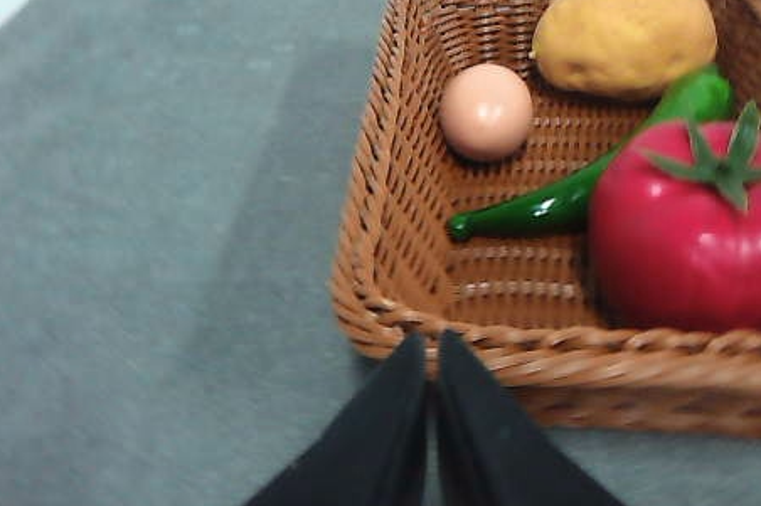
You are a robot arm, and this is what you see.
<question>Which would a lidar pulse from the camera bounce back from sooner: the orange-yellow fruit at pixel 625,29 or the tomato at pixel 728,231?</question>
<answer>the tomato</answer>
<question>From the wrist camera's view, if the gripper slides right, is it moving toward or away from the tomato at pixel 728,231?</question>
<answer>toward</answer>
<question>If this photo were printed on thin paper and viewed from the back against a light, which side would the orange-yellow fruit at pixel 625,29 be on, right or left?</question>
<answer>left</answer>
<question>Reading this photo left to right like a line of text, which comes first, the orange-yellow fruit at pixel 625,29 or the small pale pink fruit at pixel 485,110?</question>
<answer>the small pale pink fruit</answer>
<question>Which object has less sideways clearance from the picture's left border, the tomato at pixel 728,231 or the small pale pink fruit at pixel 485,110?</question>
<answer>the small pale pink fruit</answer>
